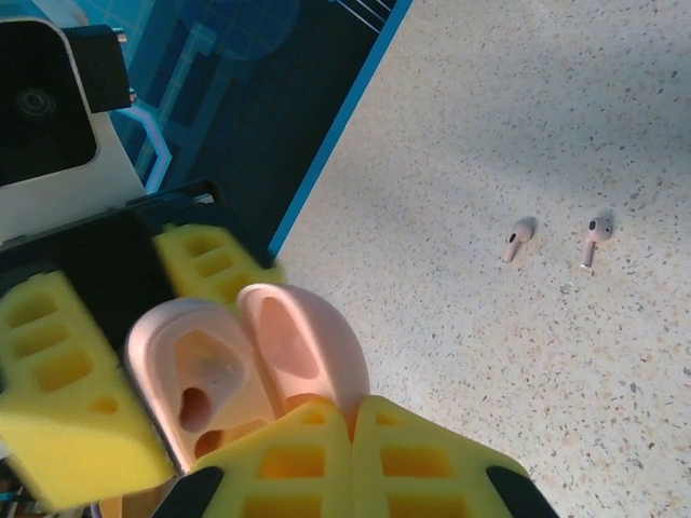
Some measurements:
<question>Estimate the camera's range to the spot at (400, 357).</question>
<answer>38.5 cm</answer>
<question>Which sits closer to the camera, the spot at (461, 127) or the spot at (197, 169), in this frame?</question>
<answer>the spot at (461, 127)</answer>
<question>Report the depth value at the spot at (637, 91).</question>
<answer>28.5 cm</answer>
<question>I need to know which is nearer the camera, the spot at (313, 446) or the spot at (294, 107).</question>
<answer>the spot at (313, 446)</answer>
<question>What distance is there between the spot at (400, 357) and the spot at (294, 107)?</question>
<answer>47.4 cm</answer>
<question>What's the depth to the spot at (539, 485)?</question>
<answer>25.2 cm</answer>
